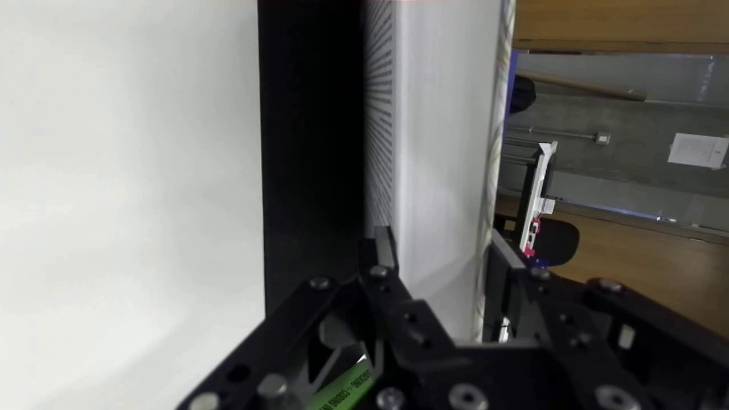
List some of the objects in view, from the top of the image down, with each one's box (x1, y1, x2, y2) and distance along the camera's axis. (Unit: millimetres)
white paper sheet: [0, 0, 265, 410]; 178 mm
white paper sheet: [668, 133, 729, 169]; 2789 mm
black chair: [493, 214, 580, 266]; 3163 mm

